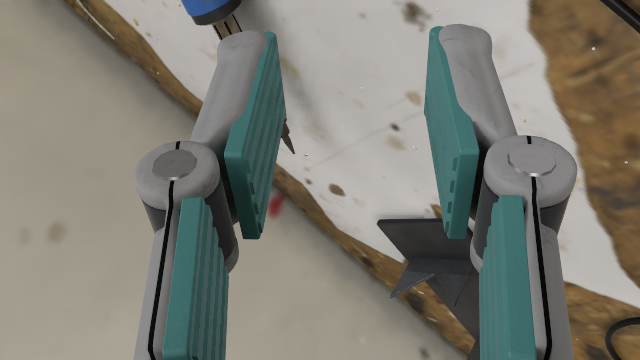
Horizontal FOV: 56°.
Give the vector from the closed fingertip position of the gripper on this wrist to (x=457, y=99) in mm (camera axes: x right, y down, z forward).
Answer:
(19, 1, -20)

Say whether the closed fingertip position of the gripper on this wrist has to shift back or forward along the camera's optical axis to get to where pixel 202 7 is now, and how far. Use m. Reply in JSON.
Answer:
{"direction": "forward", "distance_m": 0.185}

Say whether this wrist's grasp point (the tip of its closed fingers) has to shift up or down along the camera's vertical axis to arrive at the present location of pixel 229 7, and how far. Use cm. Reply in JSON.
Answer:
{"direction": "up", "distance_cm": 7.8}

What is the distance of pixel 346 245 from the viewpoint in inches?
20.65

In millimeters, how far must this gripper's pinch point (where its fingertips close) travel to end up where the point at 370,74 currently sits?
205

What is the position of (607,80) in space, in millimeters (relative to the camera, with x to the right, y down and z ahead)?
(123, -43, 256)

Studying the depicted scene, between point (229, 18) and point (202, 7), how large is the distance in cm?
2.0

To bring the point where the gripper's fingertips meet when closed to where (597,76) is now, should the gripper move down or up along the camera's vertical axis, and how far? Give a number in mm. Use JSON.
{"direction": "up", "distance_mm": 28}

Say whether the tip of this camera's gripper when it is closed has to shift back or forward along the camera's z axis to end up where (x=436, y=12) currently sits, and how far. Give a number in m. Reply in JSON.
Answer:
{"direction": "forward", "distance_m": 0.142}

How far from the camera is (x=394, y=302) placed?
1.783 feet

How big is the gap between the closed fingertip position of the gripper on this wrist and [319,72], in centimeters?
22.8

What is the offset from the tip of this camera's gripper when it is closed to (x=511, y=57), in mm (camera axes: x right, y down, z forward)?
(80, -40, 139)

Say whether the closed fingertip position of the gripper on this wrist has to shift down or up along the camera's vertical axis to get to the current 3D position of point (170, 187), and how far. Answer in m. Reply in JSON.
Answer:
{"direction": "down", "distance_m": 0.018}

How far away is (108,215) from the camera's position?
0.441m

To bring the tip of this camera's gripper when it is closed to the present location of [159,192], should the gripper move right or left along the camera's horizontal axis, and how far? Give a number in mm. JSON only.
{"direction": "left", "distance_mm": 34}

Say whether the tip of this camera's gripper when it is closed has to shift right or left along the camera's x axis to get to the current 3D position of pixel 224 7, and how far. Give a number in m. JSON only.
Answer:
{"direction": "left", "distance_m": 0.059}

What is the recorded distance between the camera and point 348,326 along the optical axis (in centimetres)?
51.6

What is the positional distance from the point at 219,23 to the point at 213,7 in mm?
15

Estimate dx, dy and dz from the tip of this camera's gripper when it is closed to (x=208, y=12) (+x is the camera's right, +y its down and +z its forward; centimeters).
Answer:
(-6.8, -7.4, 18.7)
